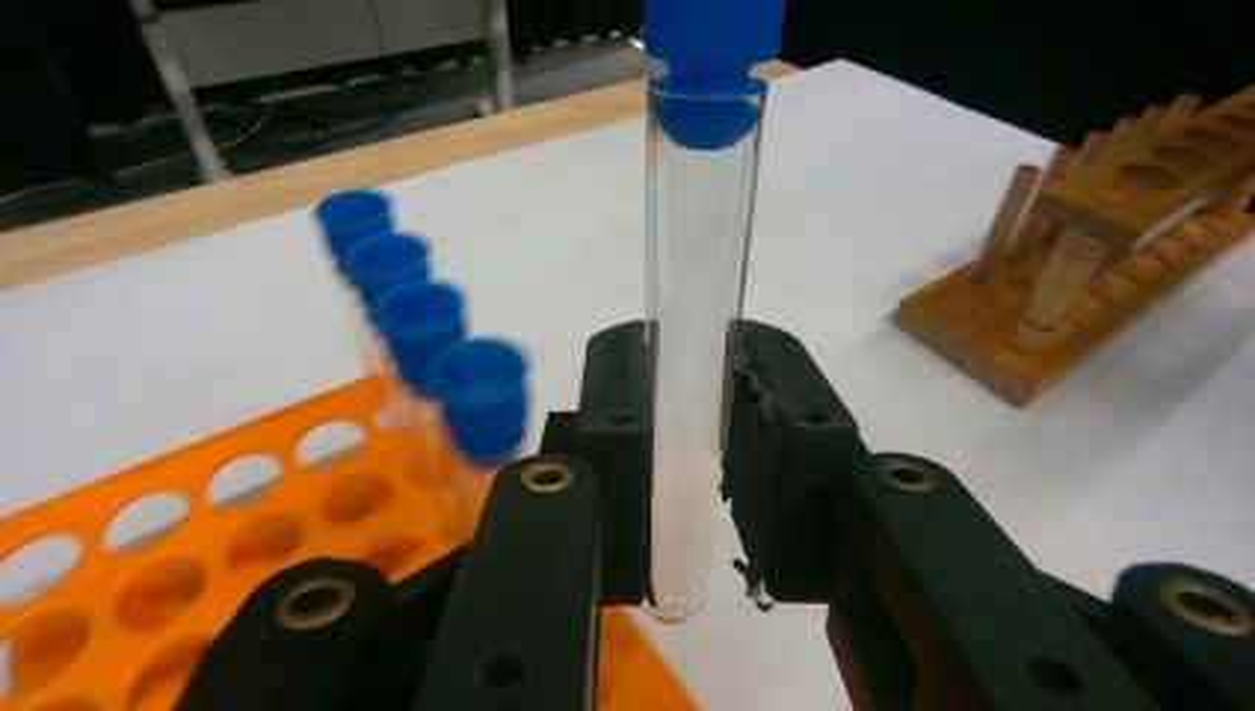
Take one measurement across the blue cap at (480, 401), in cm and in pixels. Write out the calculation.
Real size ≈ 1.3 cm
Edge pixels: (442, 401), (525, 401)
Size in pixels = 525 - 442 = 83 px
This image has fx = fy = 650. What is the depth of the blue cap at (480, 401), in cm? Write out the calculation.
Depth = focal length · real size / size in pixels = 650 · 1.3 / 83 = 10.2 cm
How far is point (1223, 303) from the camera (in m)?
0.33
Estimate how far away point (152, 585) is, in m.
0.15
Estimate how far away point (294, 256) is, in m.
0.32
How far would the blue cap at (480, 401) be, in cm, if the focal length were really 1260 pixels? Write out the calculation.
Depth = focal length · real size / size in pixels = 1260 · 1.3 / 83 = 19.7 cm
